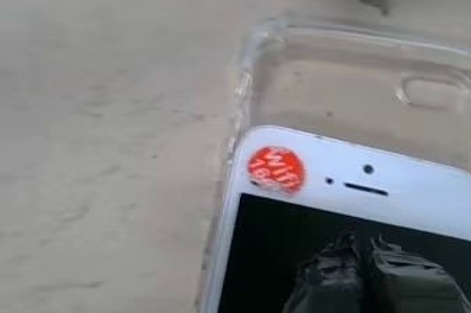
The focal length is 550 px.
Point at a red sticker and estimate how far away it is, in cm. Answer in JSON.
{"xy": [273, 166], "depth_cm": 10.7}
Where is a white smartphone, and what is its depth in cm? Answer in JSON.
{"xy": [301, 189], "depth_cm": 10.7}
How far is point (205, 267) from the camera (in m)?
0.110
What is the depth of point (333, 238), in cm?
10.6
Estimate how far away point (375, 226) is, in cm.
10.8
